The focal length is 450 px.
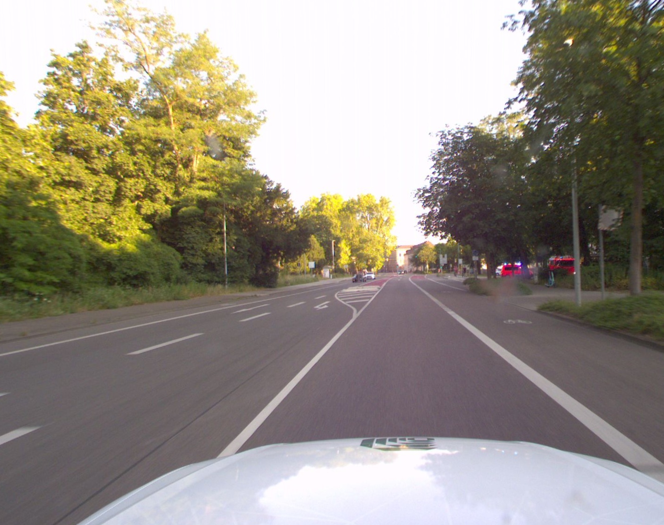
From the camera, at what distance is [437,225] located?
99.5 ft

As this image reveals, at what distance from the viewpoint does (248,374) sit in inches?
272

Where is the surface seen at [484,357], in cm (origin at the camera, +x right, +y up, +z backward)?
(267, -161, -751)

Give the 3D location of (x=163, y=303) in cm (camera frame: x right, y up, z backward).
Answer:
(-936, -232, -2731)

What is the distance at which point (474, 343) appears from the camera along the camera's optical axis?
8.83 metres

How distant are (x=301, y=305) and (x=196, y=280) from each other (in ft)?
56.6

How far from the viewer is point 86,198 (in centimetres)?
3227

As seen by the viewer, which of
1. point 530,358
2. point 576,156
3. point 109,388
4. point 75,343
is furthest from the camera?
point 75,343

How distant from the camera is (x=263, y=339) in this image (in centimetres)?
1062

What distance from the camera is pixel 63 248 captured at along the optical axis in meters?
23.0

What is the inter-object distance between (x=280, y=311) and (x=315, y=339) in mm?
8919

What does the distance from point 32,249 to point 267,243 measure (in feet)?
81.6

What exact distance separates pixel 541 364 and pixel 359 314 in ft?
30.3

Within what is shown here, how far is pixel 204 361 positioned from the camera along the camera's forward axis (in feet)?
27.1

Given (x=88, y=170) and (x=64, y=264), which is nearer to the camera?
(x=64, y=264)

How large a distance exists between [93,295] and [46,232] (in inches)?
137

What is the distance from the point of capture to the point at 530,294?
76.3ft

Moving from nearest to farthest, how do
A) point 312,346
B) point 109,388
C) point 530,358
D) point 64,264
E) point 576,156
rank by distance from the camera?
point 109,388
point 530,358
point 312,346
point 576,156
point 64,264

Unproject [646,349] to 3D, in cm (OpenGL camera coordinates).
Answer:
(597, -162, -782)

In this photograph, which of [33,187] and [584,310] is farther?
[33,187]

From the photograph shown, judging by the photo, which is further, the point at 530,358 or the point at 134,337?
the point at 134,337

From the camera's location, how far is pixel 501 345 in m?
8.53

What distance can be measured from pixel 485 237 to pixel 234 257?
21683 mm
